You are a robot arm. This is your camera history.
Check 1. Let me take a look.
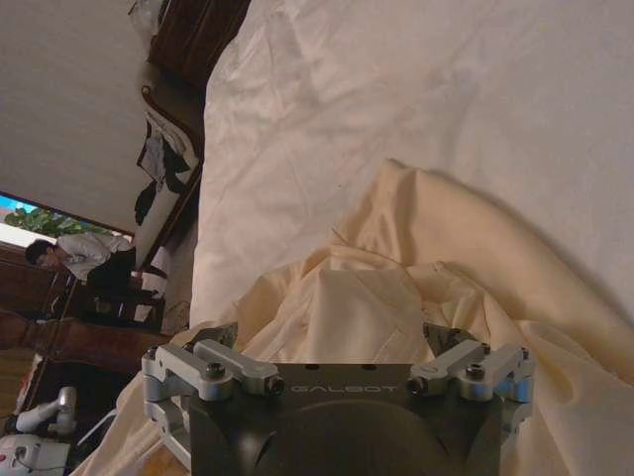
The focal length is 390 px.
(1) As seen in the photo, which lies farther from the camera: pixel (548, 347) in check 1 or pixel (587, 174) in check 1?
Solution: Pixel (587, 174) in check 1.
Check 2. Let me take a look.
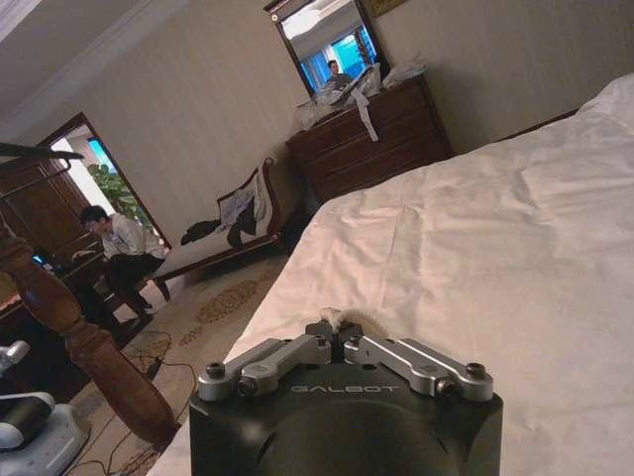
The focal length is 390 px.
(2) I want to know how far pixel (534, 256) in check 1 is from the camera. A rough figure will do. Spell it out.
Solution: Ten inches.
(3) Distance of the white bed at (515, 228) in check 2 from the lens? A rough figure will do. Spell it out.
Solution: Thirty-four inches.
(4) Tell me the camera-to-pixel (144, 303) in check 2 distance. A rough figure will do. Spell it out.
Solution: One hundred fifty-two inches.
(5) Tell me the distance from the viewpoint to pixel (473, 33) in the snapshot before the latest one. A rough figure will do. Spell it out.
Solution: Fifteen inches.
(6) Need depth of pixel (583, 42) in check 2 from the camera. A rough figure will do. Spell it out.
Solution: One hundred eleven inches.
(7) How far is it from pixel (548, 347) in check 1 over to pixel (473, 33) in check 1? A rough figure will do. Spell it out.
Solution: Twelve inches.
